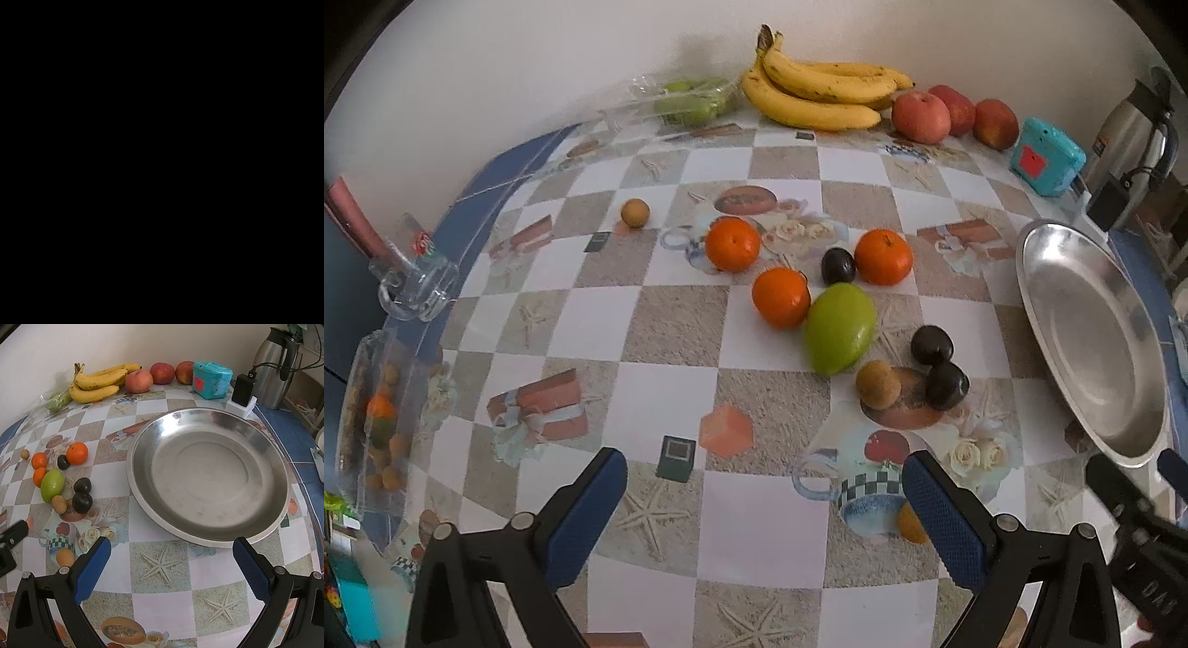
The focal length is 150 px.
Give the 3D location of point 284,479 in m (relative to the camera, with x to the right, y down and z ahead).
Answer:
(0.175, -0.013, 0.169)

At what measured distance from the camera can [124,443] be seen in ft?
0.823

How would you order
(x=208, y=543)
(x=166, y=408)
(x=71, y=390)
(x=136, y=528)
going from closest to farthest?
1. (x=208, y=543)
2. (x=136, y=528)
3. (x=166, y=408)
4. (x=71, y=390)

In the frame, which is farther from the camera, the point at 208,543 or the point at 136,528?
the point at 136,528

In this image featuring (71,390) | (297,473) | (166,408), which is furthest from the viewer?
(71,390)

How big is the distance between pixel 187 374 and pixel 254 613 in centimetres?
52.1

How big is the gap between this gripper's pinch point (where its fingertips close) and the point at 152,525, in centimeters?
5.5

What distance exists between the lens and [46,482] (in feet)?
0.599

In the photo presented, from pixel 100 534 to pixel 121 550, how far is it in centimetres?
3.4

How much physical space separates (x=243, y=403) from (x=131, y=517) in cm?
30.7

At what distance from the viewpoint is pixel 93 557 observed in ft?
0.259

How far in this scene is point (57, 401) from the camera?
32.8 centimetres

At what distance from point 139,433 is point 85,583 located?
0.655 ft

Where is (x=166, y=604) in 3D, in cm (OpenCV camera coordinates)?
(0.3, 12.8, 12.9)

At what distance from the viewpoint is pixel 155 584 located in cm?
14.2

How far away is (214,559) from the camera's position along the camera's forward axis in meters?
0.153

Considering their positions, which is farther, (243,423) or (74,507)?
(243,423)

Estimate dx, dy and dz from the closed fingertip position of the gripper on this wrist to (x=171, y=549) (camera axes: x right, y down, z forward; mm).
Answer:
(2, 28, 36)

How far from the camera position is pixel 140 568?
15.2 centimetres

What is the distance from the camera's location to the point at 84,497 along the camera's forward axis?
0.179 meters

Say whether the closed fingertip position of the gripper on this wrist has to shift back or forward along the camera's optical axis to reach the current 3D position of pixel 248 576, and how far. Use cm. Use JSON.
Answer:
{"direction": "back", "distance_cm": 5.4}

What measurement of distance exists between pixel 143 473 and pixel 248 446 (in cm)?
18.5

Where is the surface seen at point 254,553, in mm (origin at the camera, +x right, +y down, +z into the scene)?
(56, 41, 74)

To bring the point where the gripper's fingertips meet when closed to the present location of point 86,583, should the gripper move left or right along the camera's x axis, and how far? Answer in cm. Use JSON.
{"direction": "left", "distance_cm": 5.1}

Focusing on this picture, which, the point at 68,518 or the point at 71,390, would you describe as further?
the point at 71,390

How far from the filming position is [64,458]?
222 millimetres

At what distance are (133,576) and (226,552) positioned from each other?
111mm
